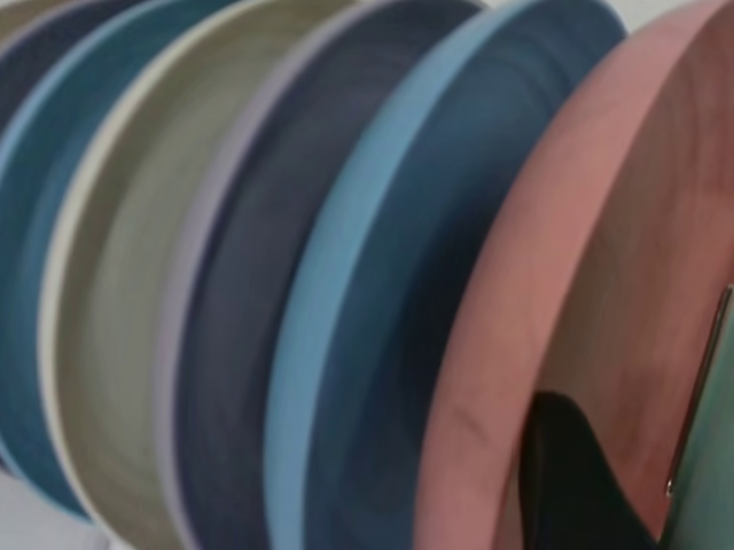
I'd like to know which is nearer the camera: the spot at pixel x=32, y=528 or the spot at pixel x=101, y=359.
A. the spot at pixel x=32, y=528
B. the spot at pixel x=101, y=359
B.

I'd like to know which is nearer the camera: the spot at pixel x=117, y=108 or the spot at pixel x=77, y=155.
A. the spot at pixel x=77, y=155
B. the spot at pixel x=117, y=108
B.

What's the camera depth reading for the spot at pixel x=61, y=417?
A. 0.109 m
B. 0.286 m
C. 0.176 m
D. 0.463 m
C.

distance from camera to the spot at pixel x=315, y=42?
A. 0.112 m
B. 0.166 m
B.

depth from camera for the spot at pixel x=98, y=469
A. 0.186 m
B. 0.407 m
A.

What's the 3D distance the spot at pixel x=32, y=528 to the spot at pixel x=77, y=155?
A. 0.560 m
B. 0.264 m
B.

